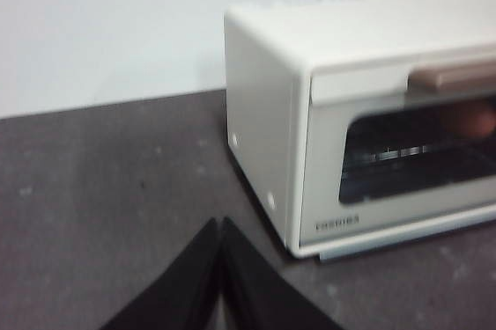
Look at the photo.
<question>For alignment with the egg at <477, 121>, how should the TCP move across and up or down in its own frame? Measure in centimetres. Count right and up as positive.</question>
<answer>(20.8, -3.5)</answer>
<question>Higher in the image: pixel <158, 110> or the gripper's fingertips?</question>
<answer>pixel <158, 110></answer>
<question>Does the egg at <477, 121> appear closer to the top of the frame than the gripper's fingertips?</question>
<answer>yes</answer>
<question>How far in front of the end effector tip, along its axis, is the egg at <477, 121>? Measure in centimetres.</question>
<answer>20.5</answer>
